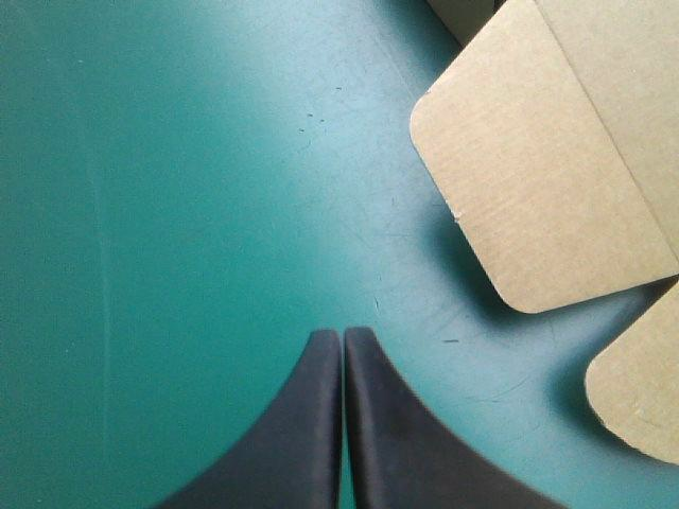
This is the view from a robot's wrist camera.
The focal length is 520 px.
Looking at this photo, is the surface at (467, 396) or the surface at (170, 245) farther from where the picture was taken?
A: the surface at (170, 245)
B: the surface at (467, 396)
A
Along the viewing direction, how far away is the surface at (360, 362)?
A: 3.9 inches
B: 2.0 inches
A
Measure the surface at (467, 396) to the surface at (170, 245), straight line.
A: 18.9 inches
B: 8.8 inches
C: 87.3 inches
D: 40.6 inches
B
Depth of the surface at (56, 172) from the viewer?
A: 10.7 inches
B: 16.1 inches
B
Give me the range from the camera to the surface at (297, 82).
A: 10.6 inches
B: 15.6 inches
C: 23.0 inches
B
